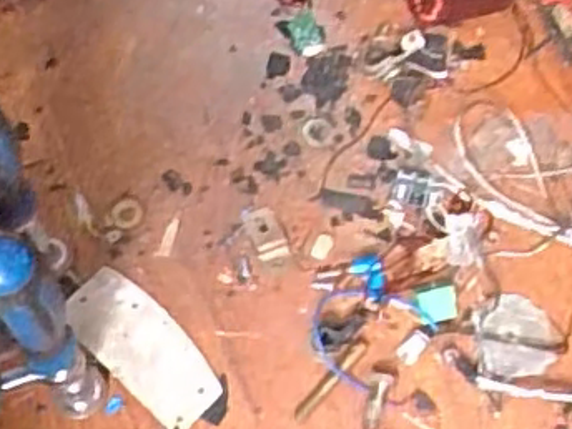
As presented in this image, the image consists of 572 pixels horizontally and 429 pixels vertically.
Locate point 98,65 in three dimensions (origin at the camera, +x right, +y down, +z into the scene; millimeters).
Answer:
(-122, -97, 622)

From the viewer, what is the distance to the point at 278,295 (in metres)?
0.551

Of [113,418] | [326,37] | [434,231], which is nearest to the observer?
[113,418]

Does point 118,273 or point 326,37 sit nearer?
point 118,273

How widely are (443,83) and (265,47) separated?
11.7cm

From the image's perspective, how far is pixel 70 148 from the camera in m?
0.590

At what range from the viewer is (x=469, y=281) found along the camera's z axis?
0.557m

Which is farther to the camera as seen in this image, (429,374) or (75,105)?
(75,105)

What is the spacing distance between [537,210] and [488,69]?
0.104 meters

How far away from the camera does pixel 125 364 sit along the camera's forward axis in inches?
20.77

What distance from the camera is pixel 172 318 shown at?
1.780 ft

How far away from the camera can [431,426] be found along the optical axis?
52.5 cm

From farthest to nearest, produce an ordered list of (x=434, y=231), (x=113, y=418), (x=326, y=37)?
(x=326, y=37)
(x=434, y=231)
(x=113, y=418)

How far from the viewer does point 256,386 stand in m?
0.525

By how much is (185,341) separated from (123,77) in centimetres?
18.5

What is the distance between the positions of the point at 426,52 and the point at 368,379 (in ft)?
0.730

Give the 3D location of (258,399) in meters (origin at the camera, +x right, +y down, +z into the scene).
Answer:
(-0.015, 0.100, 0.522)

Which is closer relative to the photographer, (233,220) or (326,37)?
(233,220)

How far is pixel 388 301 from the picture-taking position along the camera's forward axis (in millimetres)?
546

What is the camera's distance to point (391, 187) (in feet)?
1.912

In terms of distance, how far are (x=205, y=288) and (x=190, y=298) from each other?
0.010 metres

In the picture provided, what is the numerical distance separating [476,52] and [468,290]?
0.571ft

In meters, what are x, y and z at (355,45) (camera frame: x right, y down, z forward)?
(0.045, -0.110, 0.633)
